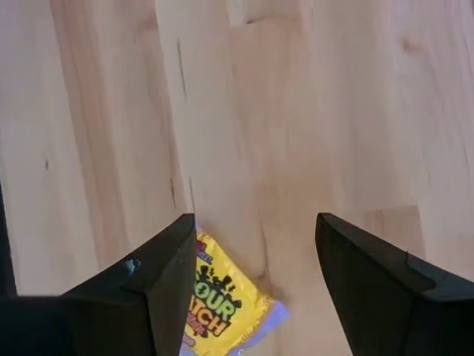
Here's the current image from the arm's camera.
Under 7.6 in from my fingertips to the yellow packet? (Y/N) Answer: Y
